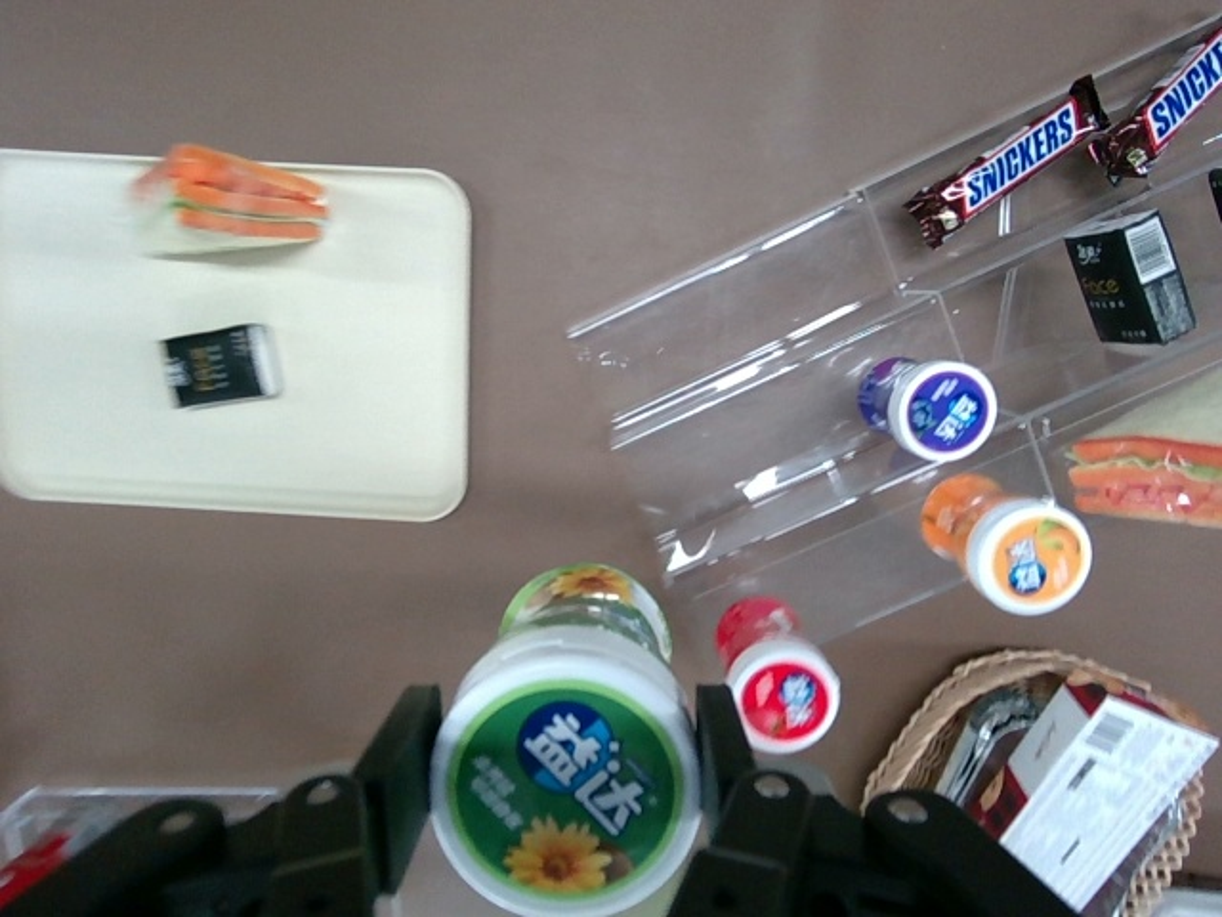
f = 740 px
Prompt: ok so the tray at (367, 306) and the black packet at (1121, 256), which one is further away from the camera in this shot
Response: the tray

